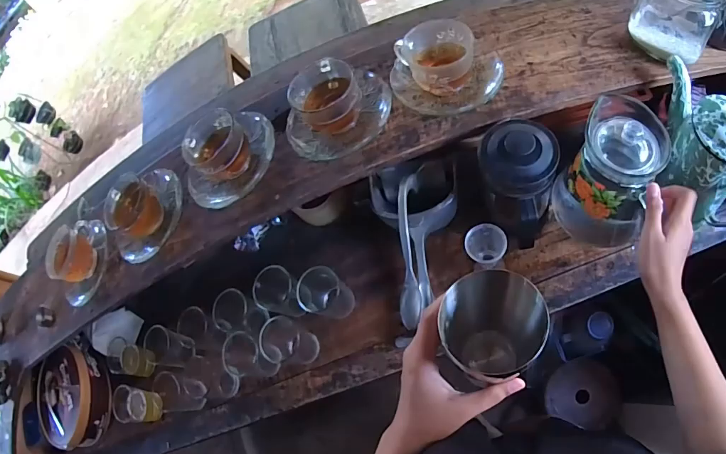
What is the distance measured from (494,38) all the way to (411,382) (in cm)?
45.3

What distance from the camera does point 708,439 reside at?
0.912 ft

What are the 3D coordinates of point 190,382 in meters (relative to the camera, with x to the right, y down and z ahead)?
(-0.298, 0.237, 0.654)

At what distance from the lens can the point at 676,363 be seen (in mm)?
335

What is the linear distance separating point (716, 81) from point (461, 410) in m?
0.651

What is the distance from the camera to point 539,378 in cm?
107.0

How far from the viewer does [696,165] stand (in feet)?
1.297

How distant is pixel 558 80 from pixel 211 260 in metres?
0.596

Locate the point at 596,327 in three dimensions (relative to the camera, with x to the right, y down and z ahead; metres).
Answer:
(0.558, 0.237, 0.927)

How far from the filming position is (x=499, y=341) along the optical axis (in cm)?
42.7

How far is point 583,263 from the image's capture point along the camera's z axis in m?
0.537

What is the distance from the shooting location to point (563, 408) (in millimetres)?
1056

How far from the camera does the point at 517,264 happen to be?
56.4cm

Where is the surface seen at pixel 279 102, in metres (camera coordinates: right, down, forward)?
(-0.127, -0.179, 0.611)

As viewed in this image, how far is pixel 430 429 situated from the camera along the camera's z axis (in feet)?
1.123
